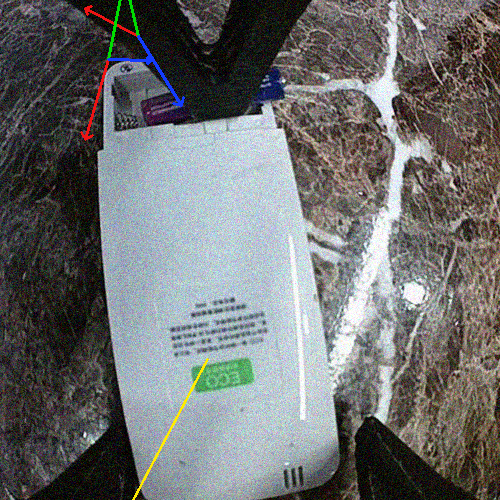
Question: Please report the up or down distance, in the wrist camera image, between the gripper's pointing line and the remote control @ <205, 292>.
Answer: Up 1.7 inches

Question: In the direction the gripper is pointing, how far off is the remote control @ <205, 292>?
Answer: 0.5 inches

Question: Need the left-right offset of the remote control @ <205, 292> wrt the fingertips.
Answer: Left 0.4 inches

